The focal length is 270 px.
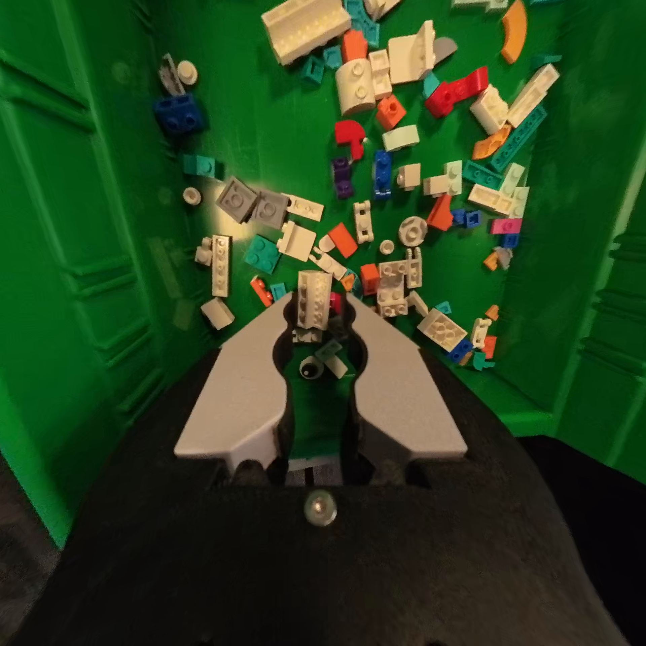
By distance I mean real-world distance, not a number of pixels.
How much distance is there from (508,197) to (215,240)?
0.156 meters

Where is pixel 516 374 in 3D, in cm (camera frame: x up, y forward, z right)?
(-3.1, 16.5, 11.8)

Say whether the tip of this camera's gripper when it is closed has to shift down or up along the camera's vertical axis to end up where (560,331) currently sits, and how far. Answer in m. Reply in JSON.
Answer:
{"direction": "down", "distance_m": 0.020}

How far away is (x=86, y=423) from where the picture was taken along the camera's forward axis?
0.259 feet

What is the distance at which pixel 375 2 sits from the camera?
0.110 m

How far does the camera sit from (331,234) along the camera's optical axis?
0.143 meters

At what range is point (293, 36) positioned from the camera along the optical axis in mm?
112

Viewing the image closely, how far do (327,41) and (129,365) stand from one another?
0.158 metres

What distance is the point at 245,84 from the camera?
4.83 inches

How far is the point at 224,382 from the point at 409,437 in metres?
0.054

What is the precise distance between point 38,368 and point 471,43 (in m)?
0.206

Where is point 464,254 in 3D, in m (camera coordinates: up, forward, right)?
(0.040, 0.160, 0.084)

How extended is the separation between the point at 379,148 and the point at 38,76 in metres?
0.123

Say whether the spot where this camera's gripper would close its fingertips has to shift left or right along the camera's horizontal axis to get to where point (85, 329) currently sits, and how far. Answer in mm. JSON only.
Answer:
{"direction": "left", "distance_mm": 69}

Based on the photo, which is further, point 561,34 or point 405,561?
point 561,34

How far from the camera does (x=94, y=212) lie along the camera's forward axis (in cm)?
8.3

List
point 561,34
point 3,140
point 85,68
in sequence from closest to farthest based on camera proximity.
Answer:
point 3,140 < point 85,68 < point 561,34

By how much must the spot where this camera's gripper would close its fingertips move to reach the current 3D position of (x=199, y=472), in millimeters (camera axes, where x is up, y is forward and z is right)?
(-48, -93, -27)

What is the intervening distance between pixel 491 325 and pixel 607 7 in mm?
145

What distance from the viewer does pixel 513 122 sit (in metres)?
0.134

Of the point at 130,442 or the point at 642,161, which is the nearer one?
the point at 130,442

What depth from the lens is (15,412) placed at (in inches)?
2.42

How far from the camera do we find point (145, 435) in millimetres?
66

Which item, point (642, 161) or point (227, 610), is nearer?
point (227, 610)

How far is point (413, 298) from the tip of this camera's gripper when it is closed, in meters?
0.054

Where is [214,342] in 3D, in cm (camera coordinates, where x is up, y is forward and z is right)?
(-1.2, 16.2, -6.5)

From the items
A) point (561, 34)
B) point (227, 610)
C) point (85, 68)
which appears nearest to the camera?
point (227, 610)
